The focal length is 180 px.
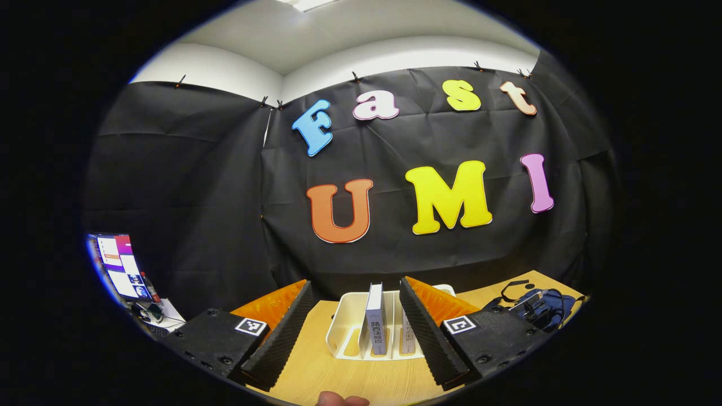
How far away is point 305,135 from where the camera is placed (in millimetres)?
778

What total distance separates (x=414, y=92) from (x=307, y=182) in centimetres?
69.3

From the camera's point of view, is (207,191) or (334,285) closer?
(207,191)

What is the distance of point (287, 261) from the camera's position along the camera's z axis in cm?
76.8

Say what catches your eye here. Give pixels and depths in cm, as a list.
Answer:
- grey-spined book (375,316): 33.2 cm

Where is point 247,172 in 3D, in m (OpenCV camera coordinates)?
(-0.520, -0.174, 0.698)

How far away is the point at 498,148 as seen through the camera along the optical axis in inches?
21.70

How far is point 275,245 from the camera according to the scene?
0.760 meters

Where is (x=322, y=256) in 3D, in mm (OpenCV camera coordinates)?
(-161, 251, 733)

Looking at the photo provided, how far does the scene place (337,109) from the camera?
74.5 centimetres

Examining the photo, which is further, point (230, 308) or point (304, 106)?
point (304, 106)

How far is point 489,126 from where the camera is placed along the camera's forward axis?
0.558 m

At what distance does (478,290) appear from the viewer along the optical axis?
22.40 inches

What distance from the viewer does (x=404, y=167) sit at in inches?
26.08

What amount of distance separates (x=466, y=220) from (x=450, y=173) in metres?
0.214

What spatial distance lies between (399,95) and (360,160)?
41.9 cm

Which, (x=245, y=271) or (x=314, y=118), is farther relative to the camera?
(x=314, y=118)

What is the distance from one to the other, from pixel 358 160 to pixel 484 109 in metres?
0.666
